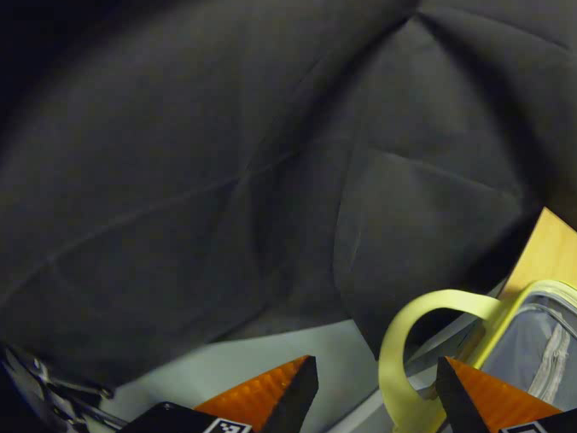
**Question:** Compare the depth of pixel (405,160) and pixel (172,384). Which is farther?
**Answer:** pixel (172,384)

**Question:** What's the z-distance of pixel (158,146) from the camera, in mm? No need to be exact.
**Answer:** 346mm

**Question:** Pixel (410,173) is how far from pixel (405,160), in mm? No need to be exact.
**Answer:** 32mm

**Question:** distance camera pixel (410,173)
Measure in mm. No need to be exact.
**Answer:** 471mm

**Question:** What depth does the camera see pixel (480,107) at, in mm? No need to be exact.
**Answer:** 358mm

